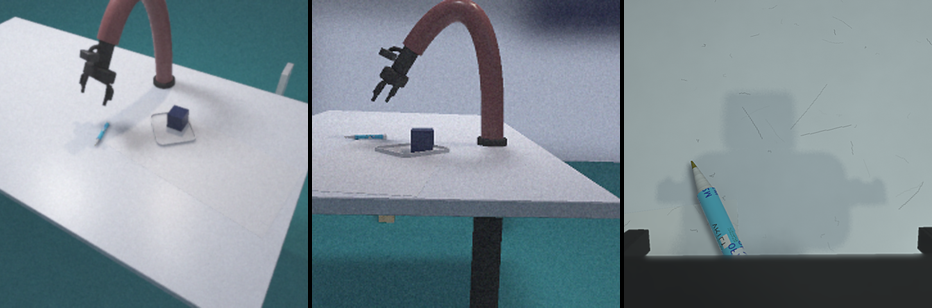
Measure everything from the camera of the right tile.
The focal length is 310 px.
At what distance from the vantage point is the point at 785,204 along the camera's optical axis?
24.1 centimetres

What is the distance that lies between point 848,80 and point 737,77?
0.340 feet

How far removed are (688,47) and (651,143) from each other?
10.8 cm

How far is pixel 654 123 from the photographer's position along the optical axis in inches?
11.05

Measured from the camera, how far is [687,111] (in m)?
0.283

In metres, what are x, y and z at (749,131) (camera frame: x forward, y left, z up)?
(0.269, 0.025, 0.019)

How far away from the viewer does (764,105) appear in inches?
10.95

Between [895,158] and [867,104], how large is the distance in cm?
5.4

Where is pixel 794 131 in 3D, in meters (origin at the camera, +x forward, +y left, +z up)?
(0.265, -0.015, 0.020)

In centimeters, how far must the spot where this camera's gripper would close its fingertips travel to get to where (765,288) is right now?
8.6

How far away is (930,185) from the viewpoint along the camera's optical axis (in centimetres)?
23.7

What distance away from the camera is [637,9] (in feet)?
1.115

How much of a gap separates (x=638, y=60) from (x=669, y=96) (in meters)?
0.059

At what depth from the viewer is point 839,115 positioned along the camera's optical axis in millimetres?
267

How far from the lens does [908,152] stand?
24.9 cm

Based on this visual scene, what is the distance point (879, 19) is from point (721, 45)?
0.158 m

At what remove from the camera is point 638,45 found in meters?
0.319

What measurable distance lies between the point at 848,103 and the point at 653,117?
0.575 feet

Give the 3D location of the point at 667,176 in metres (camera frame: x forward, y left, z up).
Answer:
(0.259, 0.091, -0.019)
